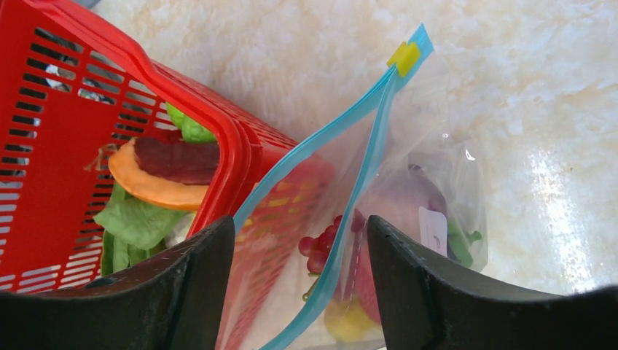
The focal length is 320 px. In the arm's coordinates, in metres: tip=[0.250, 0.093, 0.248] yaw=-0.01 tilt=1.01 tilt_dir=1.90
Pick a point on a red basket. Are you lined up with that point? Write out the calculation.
Red basket: at (55, 193)
Spot straight below the gripper: (400, 206)
Gap right in the picture: about -0.389 m
Gap up in the picture: about 0.012 m
Picture right, in the arm's axes = (cos(yaw), sin(yaw)) = (cos(-0.01), sin(-0.01)) = (1.000, -0.010)
Picture up, in the arm's axes = (-sin(yaw), cos(yaw)) = (0.010, 1.000)
Move = gap right * picture right + gap up * picture up = -0.389 * (1.000, -0.010) + 0.012 * (0.010, 1.000) = (-0.389, 0.016) m
Target = tip + move = (0.250, 0.093) + (-0.389, 0.016) = (-0.139, 0.109) m
Length of the move = sqrt((-0.389)^2 + 0.016^2) = 0.389 m
Lined up (within 0.02 m)? 0.389 >= 0.02, so no
